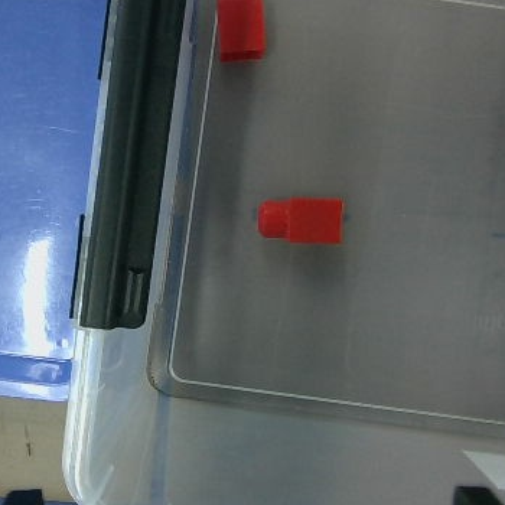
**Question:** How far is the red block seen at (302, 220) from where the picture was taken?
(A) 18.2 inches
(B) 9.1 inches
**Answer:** A

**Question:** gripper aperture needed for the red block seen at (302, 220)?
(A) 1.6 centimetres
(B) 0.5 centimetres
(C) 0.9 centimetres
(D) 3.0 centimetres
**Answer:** D

